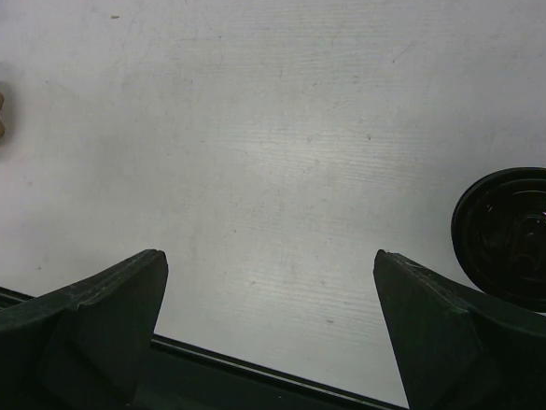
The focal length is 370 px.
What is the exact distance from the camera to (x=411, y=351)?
110mm

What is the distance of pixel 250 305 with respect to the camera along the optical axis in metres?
0.354

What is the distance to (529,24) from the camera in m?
0.279

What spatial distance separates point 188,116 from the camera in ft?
1.256

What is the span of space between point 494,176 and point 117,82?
1.279ft

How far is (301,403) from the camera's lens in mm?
336

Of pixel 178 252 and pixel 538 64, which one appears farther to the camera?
pixel 178 252

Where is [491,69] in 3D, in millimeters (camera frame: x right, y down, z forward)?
(174, -108, 287)

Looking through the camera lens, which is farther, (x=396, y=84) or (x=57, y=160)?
(x=57, y=160)

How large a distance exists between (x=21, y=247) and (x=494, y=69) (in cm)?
55.2

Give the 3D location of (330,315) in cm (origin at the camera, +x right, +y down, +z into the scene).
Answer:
(5.1, 9.7, 32.8)

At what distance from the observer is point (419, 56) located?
30.6 centimetres

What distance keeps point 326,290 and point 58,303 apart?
269 mm

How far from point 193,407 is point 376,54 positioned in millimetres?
381

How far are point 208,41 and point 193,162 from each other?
0.127 m

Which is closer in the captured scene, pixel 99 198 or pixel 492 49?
pixel 492 49

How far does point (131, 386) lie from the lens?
112mm

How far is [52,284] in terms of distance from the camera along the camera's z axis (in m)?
0.444

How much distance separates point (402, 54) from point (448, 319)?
28.2 cm

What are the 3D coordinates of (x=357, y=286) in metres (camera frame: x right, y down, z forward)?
(0.074, 0.070, 0.320)

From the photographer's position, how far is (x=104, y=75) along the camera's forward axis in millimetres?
423
